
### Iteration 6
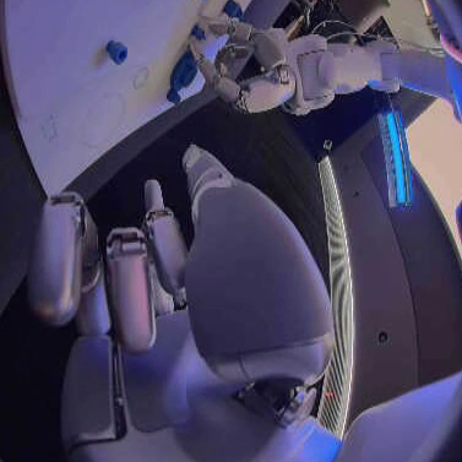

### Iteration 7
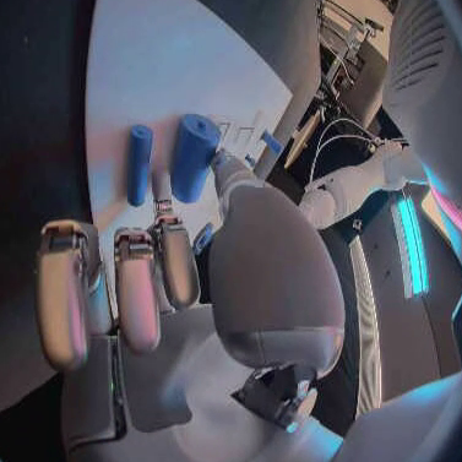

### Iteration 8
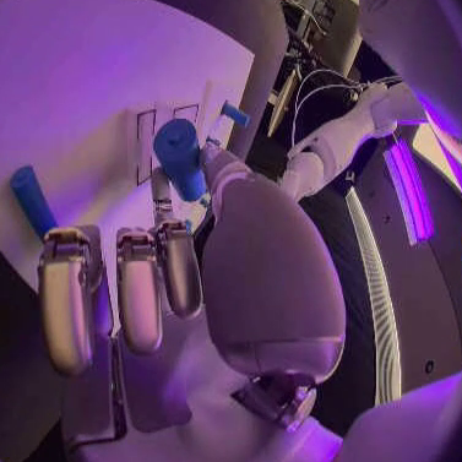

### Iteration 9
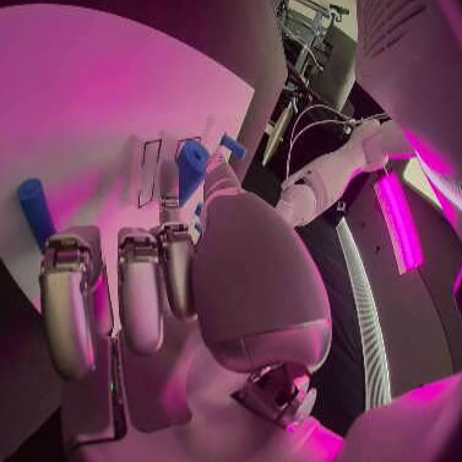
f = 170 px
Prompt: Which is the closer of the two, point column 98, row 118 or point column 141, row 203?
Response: point column 98, row 118

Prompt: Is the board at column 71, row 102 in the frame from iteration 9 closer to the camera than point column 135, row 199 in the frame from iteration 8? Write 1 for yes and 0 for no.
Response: 1

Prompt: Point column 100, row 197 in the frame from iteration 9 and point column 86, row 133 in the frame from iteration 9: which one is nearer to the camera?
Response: point column 86, row 133 in the frame from iteration 9

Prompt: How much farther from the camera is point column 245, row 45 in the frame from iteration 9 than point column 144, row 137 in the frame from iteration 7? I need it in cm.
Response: 9.3

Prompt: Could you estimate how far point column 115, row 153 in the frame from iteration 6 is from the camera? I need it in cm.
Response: 23.8

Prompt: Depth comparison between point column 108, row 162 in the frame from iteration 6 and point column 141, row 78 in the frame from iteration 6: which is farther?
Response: point column 108, row 162 in the frame from iteration 6

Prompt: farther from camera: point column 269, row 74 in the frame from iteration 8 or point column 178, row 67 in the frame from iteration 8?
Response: point column 269, row 74 in the frame from iteration 8

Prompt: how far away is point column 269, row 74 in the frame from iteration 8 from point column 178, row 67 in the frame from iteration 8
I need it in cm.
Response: 42.5

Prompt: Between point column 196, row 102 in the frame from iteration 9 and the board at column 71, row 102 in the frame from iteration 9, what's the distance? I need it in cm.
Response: 12.6

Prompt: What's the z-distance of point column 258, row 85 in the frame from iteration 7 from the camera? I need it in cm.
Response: 17.4

